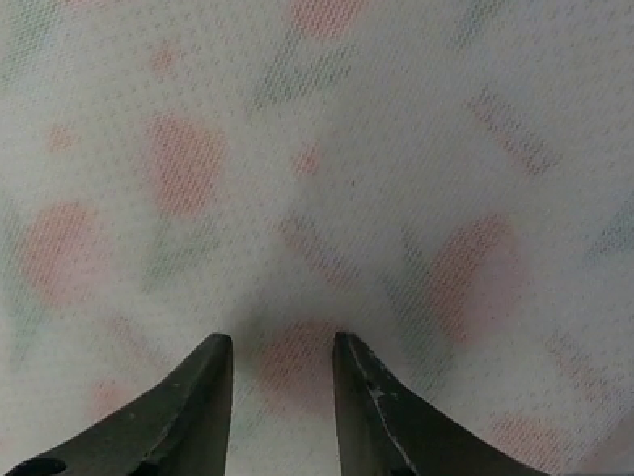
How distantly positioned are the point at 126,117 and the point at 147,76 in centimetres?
1.0

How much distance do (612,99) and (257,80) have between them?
72mm

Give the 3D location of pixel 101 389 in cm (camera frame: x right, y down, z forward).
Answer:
(-5.7, 4.0, 16.4)

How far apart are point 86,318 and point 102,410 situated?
2.8 centimetres

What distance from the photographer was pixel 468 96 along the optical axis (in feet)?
0.432

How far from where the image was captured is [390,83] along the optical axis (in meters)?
0.132

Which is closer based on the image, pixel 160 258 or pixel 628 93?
pixel 628 93

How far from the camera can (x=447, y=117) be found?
0.133 m

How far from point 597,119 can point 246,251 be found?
0.261 ft

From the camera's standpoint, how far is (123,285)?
151 mm

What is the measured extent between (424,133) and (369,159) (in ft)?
0.042

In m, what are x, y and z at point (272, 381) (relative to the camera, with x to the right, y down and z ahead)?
(-0.011, 0.036, 0.156)

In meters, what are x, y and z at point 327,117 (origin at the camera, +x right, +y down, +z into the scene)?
(0.002, -0.025, 0.136)

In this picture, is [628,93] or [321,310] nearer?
[628,93]

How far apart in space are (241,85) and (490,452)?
3.53 inches

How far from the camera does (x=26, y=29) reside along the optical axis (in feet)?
0.444

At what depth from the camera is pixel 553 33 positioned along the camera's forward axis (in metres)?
0.126

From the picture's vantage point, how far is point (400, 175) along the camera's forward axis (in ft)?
0.452

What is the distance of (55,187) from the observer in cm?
14.5

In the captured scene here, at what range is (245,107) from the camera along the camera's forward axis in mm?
137
